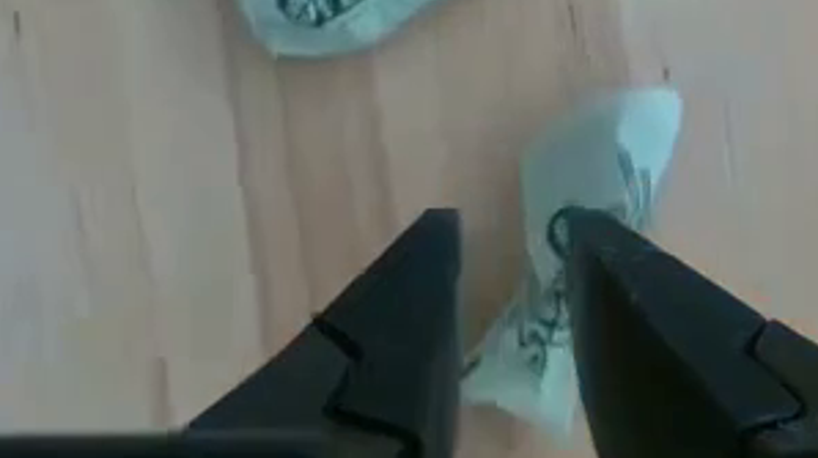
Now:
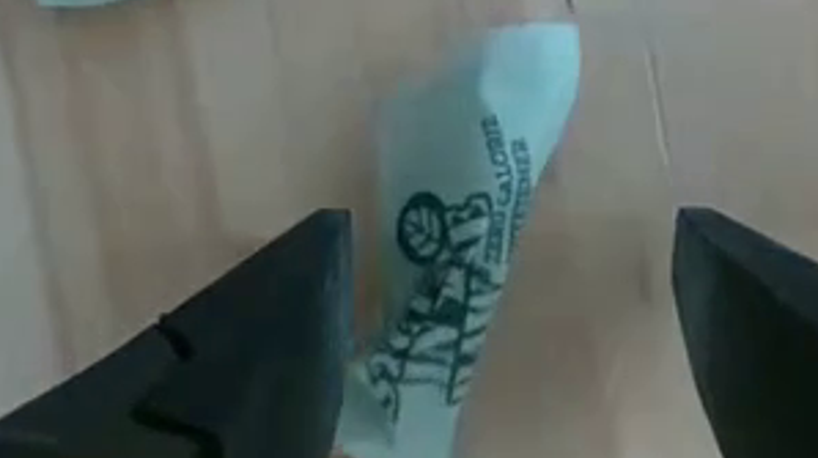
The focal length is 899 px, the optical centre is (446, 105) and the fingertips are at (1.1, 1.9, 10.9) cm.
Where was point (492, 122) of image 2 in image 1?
[626, 157]
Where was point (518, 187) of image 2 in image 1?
[643, 202]
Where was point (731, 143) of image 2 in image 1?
[784, 184]
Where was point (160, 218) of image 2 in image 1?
[346, 216]
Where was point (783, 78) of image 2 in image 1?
out of view
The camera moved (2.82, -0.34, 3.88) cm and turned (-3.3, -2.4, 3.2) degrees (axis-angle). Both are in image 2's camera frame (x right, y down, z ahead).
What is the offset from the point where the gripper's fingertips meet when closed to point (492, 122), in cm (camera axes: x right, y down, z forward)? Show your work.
In image 1: (626, 157)
Lens distortion: small
Corrected for the turn = (626, 157) rotated by (3.3, 2.4, -3.2) degrees = (666, 94)
Parallax in x = 666 − 492 = 174 px
Pixels from centre = 666 − 446 = 220 px
Depth = (focal length × move right − pixels from centre × move ahead) ÷ parallax = (899 × 2.82 − 220 × 3.88) ÷ 174 = (2535.18 − 853.6) ÷ 174 = 1681.58 ÷ 174 = 9.7 cm
Right of the camera = (x − centre x) × depth ÷ focal length = (492 − 446) × 9.7 ÷ 899 = 0.5 cm
Down from the camera = (y − centre y) × depth ÷ focal length = (122 − 105) × 9.7 ÷ 899 = 0.2 cm
Offset = (right, down, depth) − fingertips = (0.5, 0.2, 9.7) − (1.1, 1.9, 10.9) = (-0.6, -1.7, -1.2) cm
Would the fingertips close on that exact spot? no
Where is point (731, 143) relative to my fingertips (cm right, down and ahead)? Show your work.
In image 1: (784, 184)
Lens distortion: small
Corrected for the turn = (784, 184) rotated by (3.3, 2.4, -3.2) degrees = (829, 113)
Parallax in x = 829 − 731 = 98 px
Pixels from centre = 829 − 446 = 383 px
Depth = (focal length × move right − pixels from centre × move ahead) ÷ parallax = (899 × 2.82 − 383 × 3.88) ÷ 98 = (2535.18 − 1486.04) ÷ 98 = 1049.14 ÷ 98 = 10.7 cm
Right of the camera = (x − centre x) × depth ÷ focal length = (731 − 446) × 10.7 ÷ 899 = 3.4 cm
Down from the camera = (y − centre y) × depth ÷ focal length = (143 − 105) × 10.7 ÷ 899 = 0.5 cm
Offset = (right, down, depth) − fingertips = (3.4, 0.5, 10.7) − (1.1, 1.9, 10.9) = (2.3, -1.4, -0.2) cm
Would the fingertips close on that exact spot? maybe
